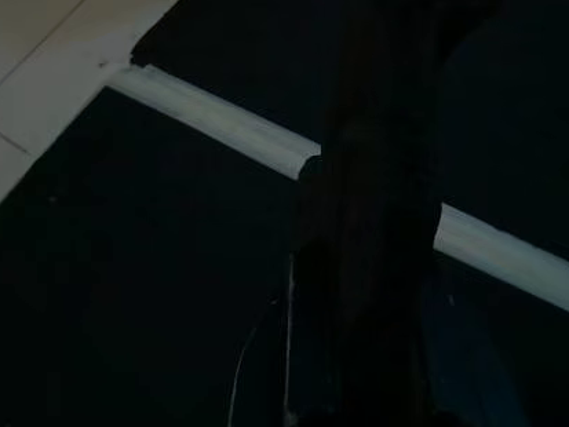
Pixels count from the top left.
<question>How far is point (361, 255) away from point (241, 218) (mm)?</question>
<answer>756</answer>
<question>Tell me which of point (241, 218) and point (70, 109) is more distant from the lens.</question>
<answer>point (70, 109)</answer>
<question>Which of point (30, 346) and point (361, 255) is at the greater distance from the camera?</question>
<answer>point (30, 346)</answer>
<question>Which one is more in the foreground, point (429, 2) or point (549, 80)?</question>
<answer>point (429, 2)</answer>
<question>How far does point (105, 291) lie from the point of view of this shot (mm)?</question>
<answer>822</answer>
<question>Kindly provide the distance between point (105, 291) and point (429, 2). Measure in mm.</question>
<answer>793</answer>
